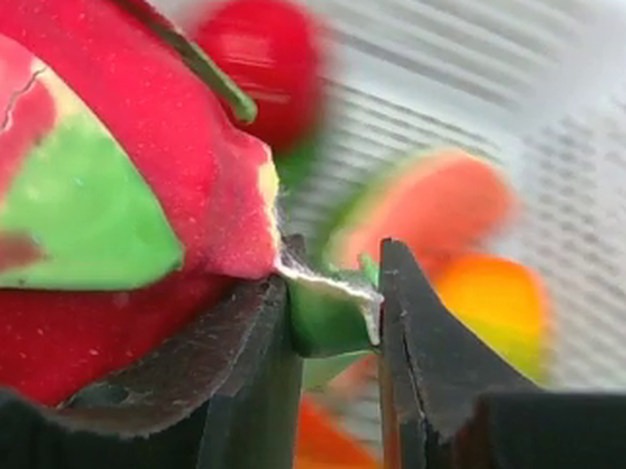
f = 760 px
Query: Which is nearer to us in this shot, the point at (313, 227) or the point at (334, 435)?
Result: The point at (334, 435).
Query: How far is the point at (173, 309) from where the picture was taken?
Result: About 128 millimetres.
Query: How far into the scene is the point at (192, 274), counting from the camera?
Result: About 127 millimetres.
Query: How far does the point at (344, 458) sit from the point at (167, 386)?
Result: About 219 millimetres.
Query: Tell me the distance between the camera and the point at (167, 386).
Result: About 82 millimetres.
